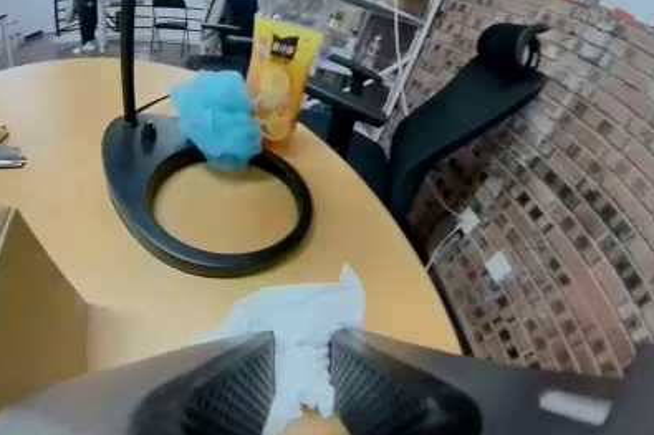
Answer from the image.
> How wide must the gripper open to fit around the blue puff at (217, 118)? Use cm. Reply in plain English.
The span of the blue puff at (217, 118) from edge to edge is 6.9 cm.
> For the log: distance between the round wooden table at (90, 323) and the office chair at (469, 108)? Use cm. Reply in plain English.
distance from the round wooden table at (90, 323) to the office chair at (469, 108) is roughly 87.2 cm
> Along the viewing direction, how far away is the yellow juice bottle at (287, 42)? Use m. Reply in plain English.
The z-distance from the camera to the yellow juice bottle at (287, 42) is 0.193 m.
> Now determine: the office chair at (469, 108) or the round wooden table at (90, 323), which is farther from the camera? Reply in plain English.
When the office chair at (469, 108) and the round wooden table at (90, 323) are compared by camera distance, the farther is the office chair.
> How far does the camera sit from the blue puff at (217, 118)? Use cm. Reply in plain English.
From the viewpoint of this photo, the blue puff at (217, 118) is 20.3 cm away.
